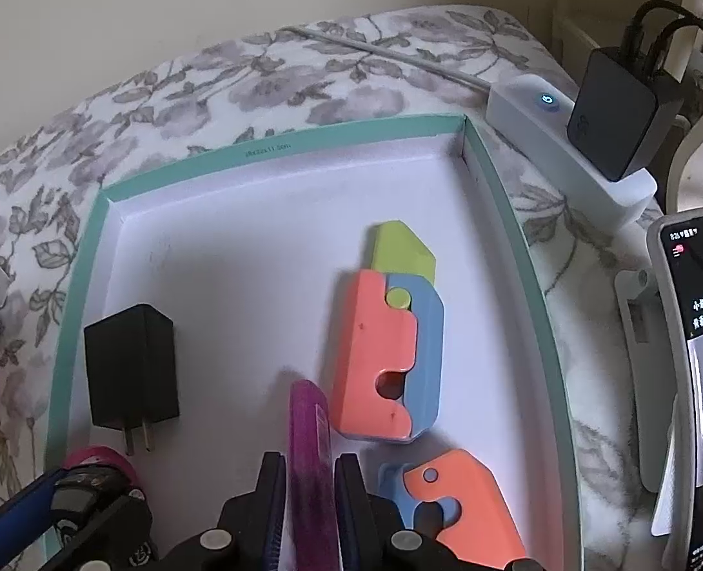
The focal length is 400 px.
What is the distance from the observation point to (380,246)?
0.182m

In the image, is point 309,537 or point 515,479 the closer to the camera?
point 309,537

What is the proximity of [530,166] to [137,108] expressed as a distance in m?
0.336

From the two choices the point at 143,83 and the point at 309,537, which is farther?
the point at 143,83

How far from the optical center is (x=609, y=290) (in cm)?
17.8

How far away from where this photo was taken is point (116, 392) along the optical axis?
149 mm

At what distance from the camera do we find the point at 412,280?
166 millimetres

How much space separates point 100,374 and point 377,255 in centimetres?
13.9

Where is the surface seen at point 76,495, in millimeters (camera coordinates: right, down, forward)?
(-88, 65, 92)

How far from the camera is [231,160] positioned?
0.720 feet

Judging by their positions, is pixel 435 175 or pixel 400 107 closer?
pixel 435 175

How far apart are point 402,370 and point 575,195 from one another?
0.152 m

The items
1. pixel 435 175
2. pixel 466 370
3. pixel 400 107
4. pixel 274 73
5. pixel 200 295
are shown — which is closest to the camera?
pixel 466 370

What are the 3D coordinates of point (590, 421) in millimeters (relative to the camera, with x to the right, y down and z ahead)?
(110, 55, 149)

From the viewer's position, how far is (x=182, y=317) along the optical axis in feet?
0.633

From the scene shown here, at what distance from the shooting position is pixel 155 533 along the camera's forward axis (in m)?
0.140

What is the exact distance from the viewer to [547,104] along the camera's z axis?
0.209 meters

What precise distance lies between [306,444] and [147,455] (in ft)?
0.309

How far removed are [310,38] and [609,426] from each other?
0.381 m

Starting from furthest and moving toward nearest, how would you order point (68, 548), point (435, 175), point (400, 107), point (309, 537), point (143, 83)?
point (143, 83) > point (400, 107) > point (435, 175) > point (309, 537) > point (68, 548)

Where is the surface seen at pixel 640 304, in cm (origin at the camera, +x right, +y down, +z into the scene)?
(15.2, 0.1, 16.8)

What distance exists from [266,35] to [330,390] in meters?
0.363

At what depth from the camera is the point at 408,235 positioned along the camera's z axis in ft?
0.611
